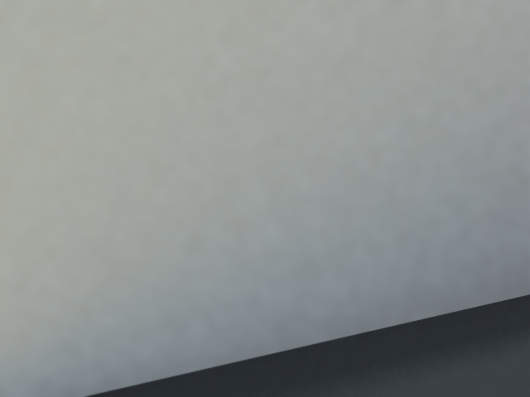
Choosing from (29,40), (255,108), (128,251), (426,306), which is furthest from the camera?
(426,306)

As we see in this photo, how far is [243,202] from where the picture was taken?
34.5 cm

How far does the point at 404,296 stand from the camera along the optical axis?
0.40 metres

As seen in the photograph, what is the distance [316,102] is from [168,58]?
0.06m

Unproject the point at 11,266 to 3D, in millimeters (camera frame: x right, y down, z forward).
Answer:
(-56, 15, 293)

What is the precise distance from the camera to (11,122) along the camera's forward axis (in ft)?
0.94

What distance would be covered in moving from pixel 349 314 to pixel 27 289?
0.12 meters

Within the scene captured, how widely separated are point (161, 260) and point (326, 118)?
6.8 cm

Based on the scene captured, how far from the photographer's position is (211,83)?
1.084 ft

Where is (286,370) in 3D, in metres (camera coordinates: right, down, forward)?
(0.006, 0.044, 0.347)

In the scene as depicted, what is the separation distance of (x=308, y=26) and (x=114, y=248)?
8.4 cm

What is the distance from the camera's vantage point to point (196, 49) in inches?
12.79

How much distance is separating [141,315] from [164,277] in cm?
1.1

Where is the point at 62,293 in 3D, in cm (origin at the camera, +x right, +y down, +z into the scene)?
(-4.6, 2.2, 30.5)

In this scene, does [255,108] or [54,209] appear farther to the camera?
[255,108]

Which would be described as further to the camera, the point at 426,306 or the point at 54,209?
the point at 426,306

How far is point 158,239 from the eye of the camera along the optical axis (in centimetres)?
32.5

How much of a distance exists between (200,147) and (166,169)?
0.040 feet

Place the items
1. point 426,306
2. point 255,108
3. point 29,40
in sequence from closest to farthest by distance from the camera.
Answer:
1. point 29,40
2. point 255,108
3. point 426,306

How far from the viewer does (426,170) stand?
1.322ft

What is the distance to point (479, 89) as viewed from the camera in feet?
1.37

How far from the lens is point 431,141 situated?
403mm

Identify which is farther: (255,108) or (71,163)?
(255,108)
